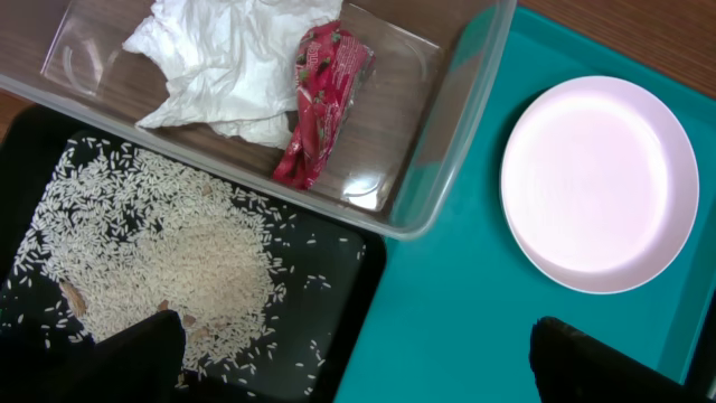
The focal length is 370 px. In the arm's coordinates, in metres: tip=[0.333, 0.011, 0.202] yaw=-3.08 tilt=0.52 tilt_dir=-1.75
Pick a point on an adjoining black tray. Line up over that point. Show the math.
Adjoining black tray: pixel (321, 312)
Spot straight below the gripper: (323, 254)
Gap right in the image ~ -0.001 m
Gap up in the image ~ -0.048 m
Image right, in the arm's axes = (cos(yaw), sin(yaw)) = (cos(-3.08), sin(-3.08)) = (-0.998, -0.062)
Image up, in the arm's axes = (-sin(yaw), cos(yaw)) = (0.062, -0.998)
Move = gap right * image right + gap up * image up = -0.001 * (-0.998, -0.062) + (-0.048) * (0.062, -0.998) = (-0.002, 0.048) m
Goal = tip + move = (0.333, 0.011) + (-0.002, 0.048) = (0.331, 0.059) m
Distance to move = sqrt((-0.002)**2 + 0.048**2) = 0.048 m
Lined up already (within 0.02 m)? 0.048 >= 0.02, so no
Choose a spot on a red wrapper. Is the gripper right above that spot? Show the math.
Red wrapper: pixel (333, 61)
Spot straight below the gripper: (323, 254)
Gap right in the image ~ 0.003 m
Gap up in the image ~ 0.142 m
Image right, in the arm's axes = (cos(yaw), sin(yaw)) = (cos(-3.08), sin(-3.08)) = (-0.998, -0.062)
Image up, in the arm's axes = (-sin(yaw), cos(yaw)) = (0.062, -0.998)
Move = gap right * image right + gap up * image up = 0.003 * (-0.998, -0.062) + 0.142 * (0.062, -0.998) = (0.006, -0.142) m
Goal = tip + move = (0.333, 0.011) + (0.006, -0.142) = (0.339, -0.131) m
Distance to move = sqrt(0.006**2 + (-0.142)**2) = 0.142 m
Lined up (within 0.02 m)? 0.142 >= 0.02, so no
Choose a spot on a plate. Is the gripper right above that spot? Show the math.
Plate: pixel (600, 184)
Spot straight below the gripper: (323, 254)
Gap right in the image ~ 0.248 m
Gap up in the image ~ 0.063 m
Image right, in the arm's axes = (cos(yaw), sin(yaw)) = (cos(-3.08), sin(-3.08)) = (-0.998, -0.062)
Image up, in the arm's axes = (-sin(yaw), cos(yaw)) = (0.062, -0.998)
Move = gap right * image right + gap up * image up = 0.248 * (-0.998, -0.062) + 0.063 * (0.062, -0.998) = (-0.244, -0.078) m
Goal = tip + move = (0.333, 0.011) + (-0.244, -0.078) = (0.089, -0.067) m
Distance to move = sqrt((-0.244)**2 + (-0.078)**2) = 0.256 m
Lined up (within 0.02 m)? 0.256 >= 0.02, so no
